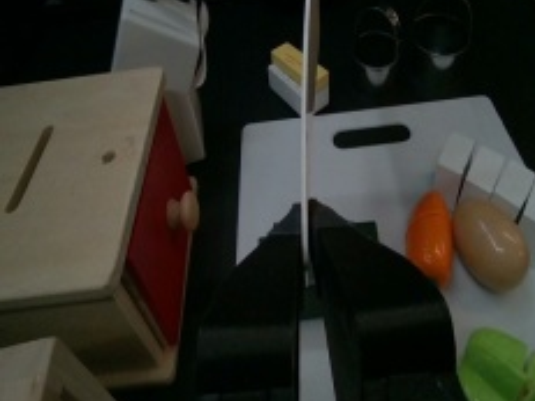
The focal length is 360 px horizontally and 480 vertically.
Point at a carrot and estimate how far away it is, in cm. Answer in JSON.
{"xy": [429, 237], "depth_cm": 25.3}
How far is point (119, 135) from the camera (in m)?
0.236
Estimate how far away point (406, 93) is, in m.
0.387
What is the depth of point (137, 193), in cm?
21.5
